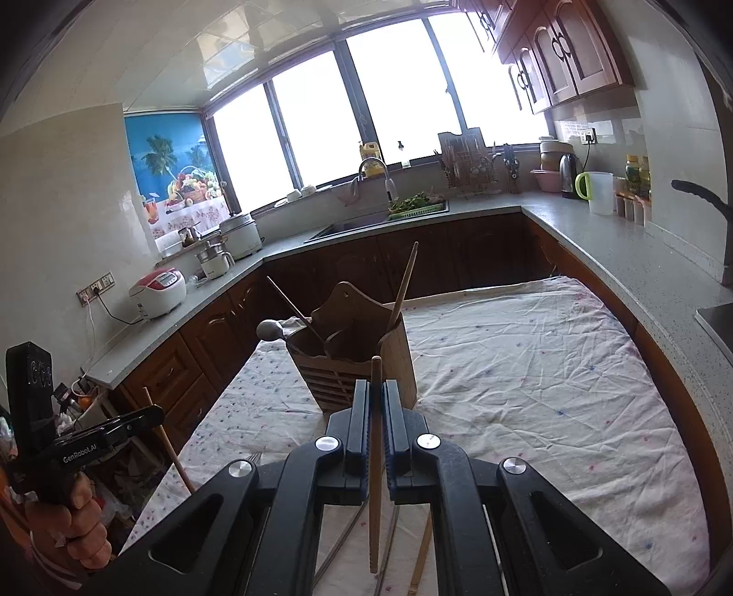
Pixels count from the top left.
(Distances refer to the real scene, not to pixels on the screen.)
The Euclidean distance from pixel (x=492, y=306) to pixel (x=531, y=354) measures 17.3 cm.
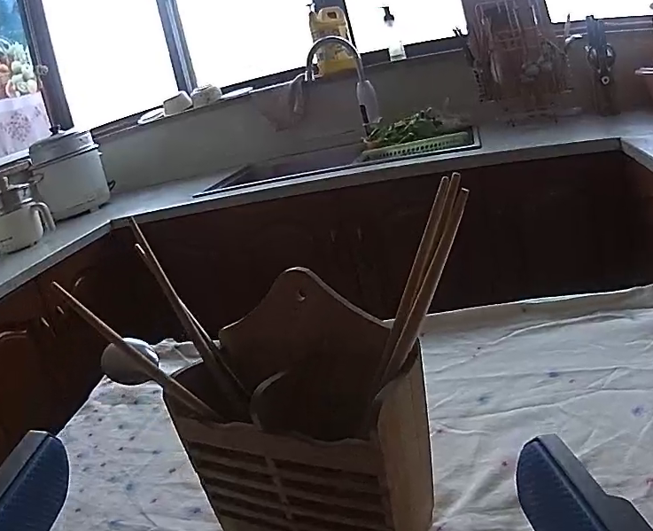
The Euclidean distance from pixel (x=581, y=224) to pixel (x=322, y=19) measures 111.5 cm.
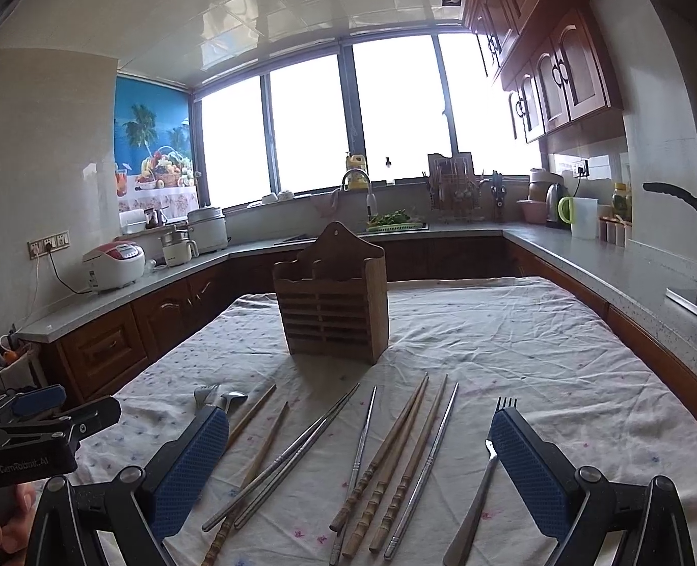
The Euclidean distance from pixel (x=191, y=179) to pixel (x=151, y=344) measures 168.2 cm.
